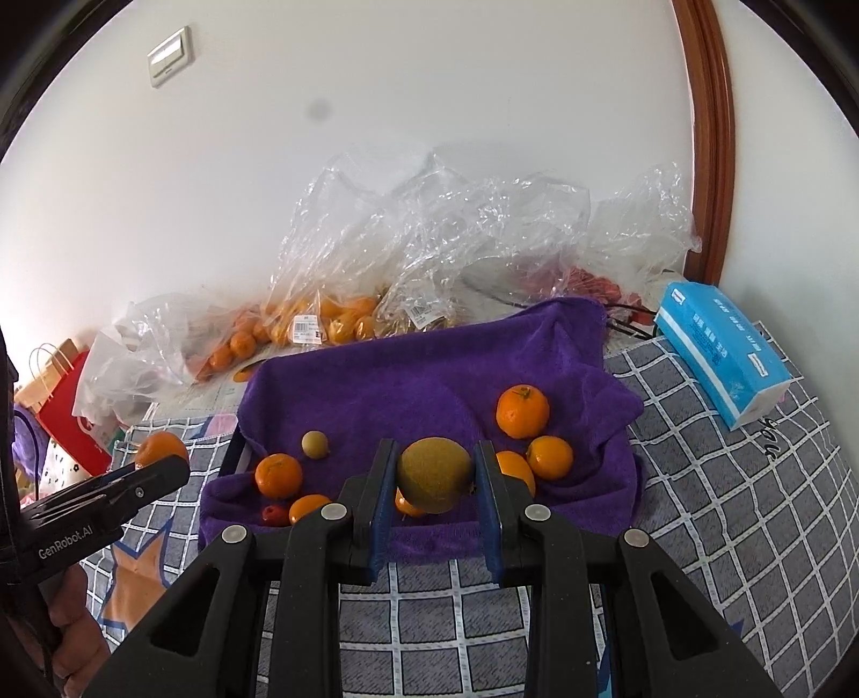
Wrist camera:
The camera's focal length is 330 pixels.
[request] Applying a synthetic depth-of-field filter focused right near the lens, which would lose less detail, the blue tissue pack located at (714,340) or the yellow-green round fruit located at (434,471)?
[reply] the yellow-green round fruit
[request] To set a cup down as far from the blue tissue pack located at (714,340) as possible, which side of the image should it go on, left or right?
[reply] left
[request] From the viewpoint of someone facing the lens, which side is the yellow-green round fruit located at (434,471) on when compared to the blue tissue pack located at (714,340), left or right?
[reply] right
